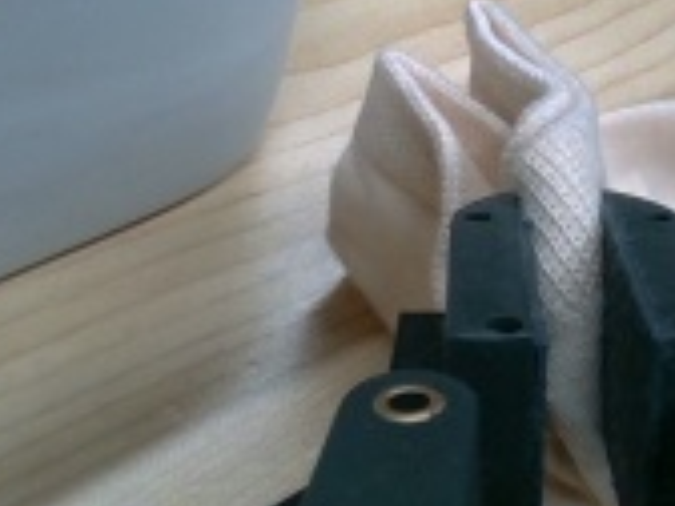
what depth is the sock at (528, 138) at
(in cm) roughly 9.7 cm
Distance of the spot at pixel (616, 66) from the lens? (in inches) roughly 9.1 in
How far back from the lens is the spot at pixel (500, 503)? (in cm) roughly 7.8 cm
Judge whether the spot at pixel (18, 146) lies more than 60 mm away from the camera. yep
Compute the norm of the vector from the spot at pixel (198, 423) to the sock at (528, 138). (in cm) roughly 9.2 cm
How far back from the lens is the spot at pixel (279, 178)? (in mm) roughly 195 mm
